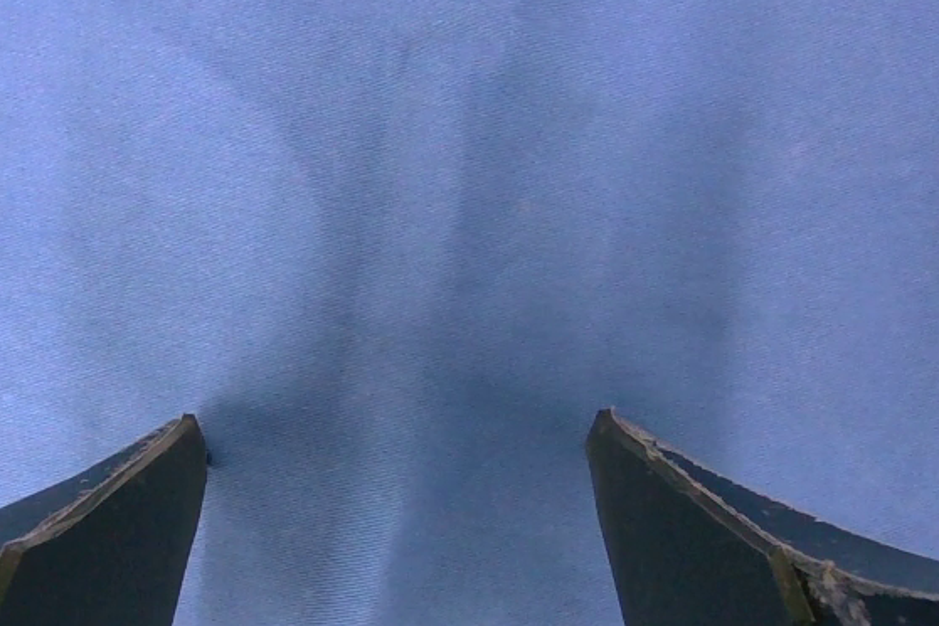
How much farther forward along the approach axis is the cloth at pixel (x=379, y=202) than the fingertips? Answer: 0.040 meters
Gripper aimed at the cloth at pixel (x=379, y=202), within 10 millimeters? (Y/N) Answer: N
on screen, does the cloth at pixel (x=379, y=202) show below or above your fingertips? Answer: above
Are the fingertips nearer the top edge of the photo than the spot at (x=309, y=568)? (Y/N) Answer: Y
